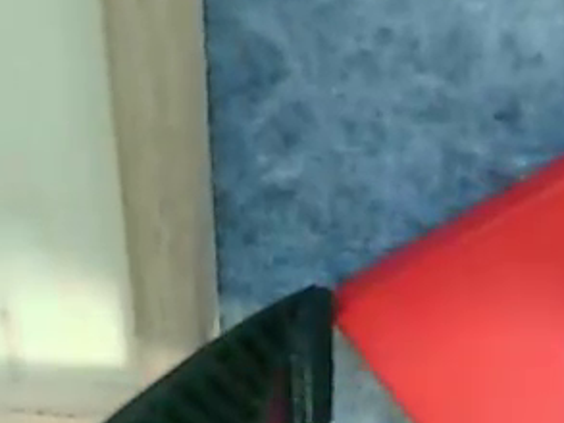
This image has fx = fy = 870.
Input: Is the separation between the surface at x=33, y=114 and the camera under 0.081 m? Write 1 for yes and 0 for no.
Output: 0
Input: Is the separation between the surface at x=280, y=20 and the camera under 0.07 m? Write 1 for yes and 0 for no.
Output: 0
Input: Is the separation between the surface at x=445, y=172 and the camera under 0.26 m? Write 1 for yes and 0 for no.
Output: 1
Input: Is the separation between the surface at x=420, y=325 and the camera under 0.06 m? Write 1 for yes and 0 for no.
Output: 0
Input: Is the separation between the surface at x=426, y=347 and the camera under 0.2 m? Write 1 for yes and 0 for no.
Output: 1
